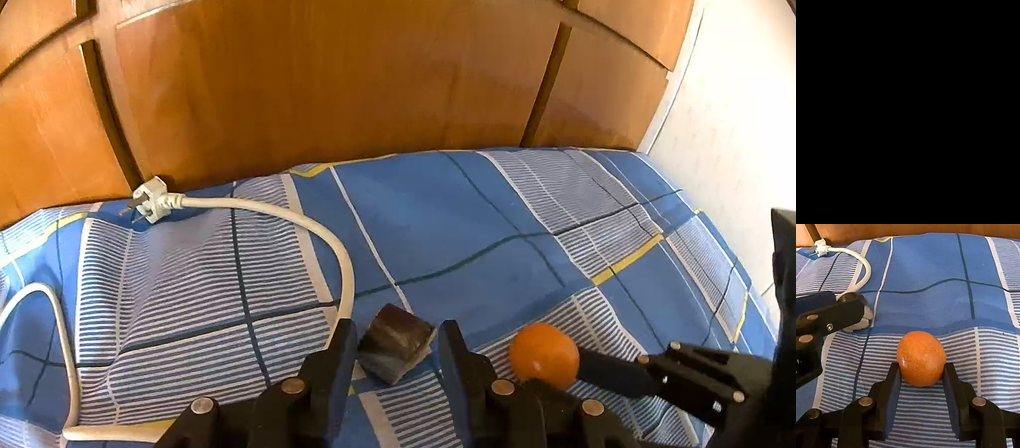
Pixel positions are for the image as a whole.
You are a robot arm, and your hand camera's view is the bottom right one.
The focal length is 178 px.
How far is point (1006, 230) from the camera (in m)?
0.225
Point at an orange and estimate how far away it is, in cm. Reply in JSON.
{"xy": [920, 361], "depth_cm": 10.6}
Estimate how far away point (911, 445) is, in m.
0.095
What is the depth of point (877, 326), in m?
0.154
